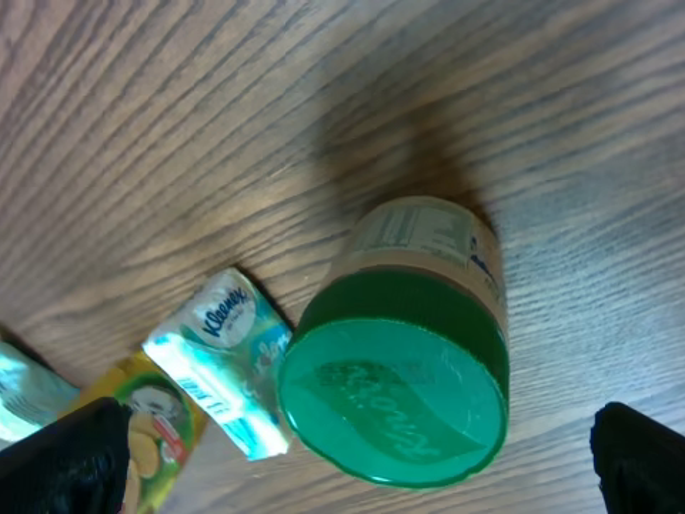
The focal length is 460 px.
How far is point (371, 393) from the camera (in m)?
0.128
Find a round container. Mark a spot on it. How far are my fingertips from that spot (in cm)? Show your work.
Where the fingertips would meet: pixel (371, 425), depth ≈ 9.5 cm
Round container: pixel (394, 376), depth ≈ 12.3 cm
Forward = object depth − fingertip depth = 12.3 − 9.5 = 2.8 cm
Right of the fingertips ≈ 0.6 cm
Down from the fingertips ≈ -0.3 cm
Distance = √(forward² + right² + down²) = √(2.8² + 0.6² + (-0.3)²) = 2.9 cm
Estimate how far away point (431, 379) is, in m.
0.120
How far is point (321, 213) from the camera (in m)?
0.199
